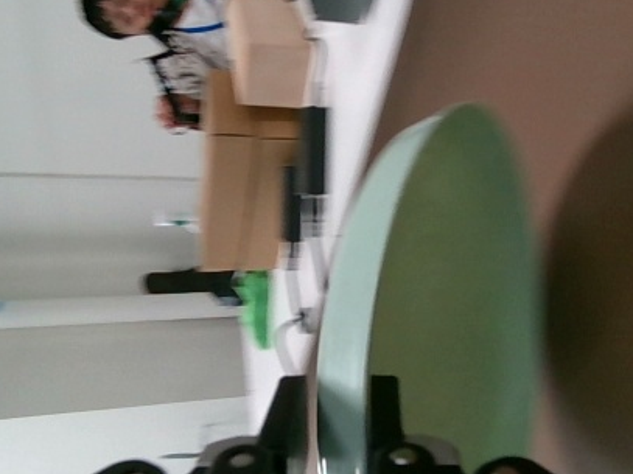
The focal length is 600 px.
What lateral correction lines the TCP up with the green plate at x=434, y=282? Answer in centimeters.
3.5 to the right
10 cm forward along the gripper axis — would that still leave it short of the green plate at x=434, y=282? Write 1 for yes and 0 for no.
0
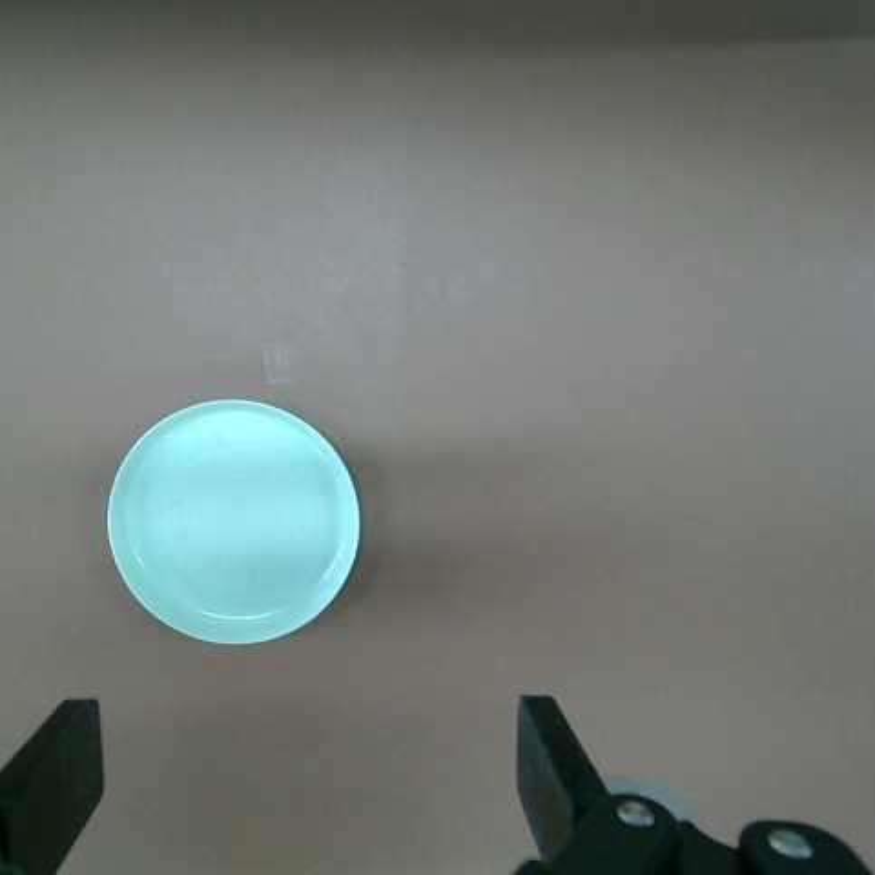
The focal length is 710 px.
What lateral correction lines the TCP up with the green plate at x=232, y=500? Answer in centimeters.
8.2 to the left
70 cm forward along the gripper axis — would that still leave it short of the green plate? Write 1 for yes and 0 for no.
0
